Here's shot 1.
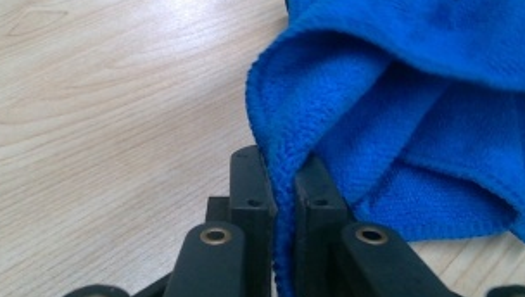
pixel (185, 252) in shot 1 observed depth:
0.065 metres
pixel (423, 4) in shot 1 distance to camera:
0.118 metres
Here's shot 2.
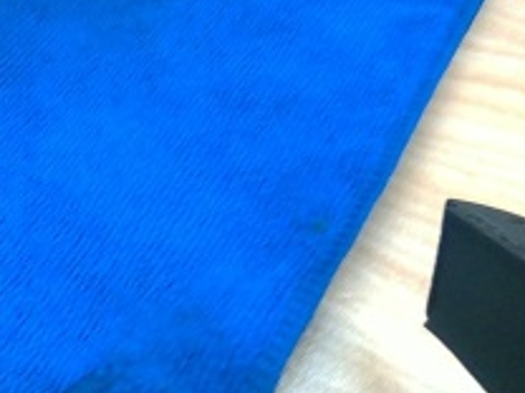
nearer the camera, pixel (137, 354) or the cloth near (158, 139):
pixel (137, 354)
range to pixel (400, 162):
0.160 metres
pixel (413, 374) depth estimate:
0.131 metres
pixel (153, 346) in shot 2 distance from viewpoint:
0.114 metres
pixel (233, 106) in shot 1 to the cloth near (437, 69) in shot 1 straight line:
0.088 metres
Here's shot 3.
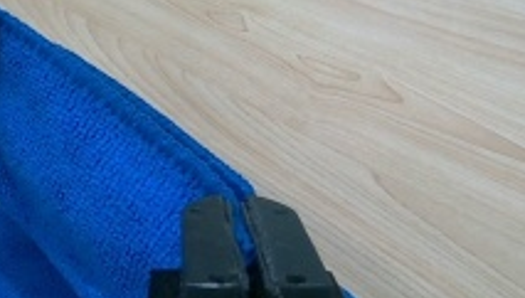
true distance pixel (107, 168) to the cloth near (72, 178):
0.015 metres
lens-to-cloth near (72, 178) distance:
0.139 metres
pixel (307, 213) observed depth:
0.226 metres
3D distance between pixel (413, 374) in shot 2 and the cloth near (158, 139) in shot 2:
0.088 metres
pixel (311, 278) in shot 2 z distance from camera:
0.136 metres
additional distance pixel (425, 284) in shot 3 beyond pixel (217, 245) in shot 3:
0.119 metres
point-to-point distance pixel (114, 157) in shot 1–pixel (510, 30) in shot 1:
0.149 metres
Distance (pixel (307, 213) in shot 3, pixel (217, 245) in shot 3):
0.144 metres
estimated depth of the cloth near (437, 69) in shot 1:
0.100 metres
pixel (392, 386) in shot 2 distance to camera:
0.129 metres
